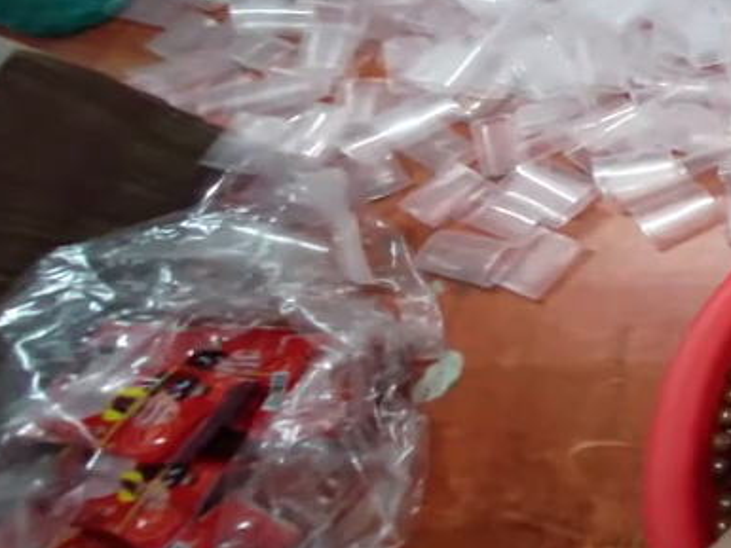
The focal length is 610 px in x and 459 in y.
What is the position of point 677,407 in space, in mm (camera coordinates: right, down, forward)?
(102, 78, 251)

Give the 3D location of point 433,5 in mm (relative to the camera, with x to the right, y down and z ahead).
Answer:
(21, -273, 537)

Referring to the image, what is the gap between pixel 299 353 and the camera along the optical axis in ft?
1.529

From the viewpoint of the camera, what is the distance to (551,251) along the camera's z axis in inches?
16.64

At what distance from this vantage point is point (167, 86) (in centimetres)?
62.1

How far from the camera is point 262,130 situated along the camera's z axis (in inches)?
21.98

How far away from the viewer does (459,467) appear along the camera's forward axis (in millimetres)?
425

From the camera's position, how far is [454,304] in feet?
1.500

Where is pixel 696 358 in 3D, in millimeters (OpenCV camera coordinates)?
(111, 55, 252)

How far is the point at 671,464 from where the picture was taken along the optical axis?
0.246m

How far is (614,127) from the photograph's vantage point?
15.75 inches

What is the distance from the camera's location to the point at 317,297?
1.458ft
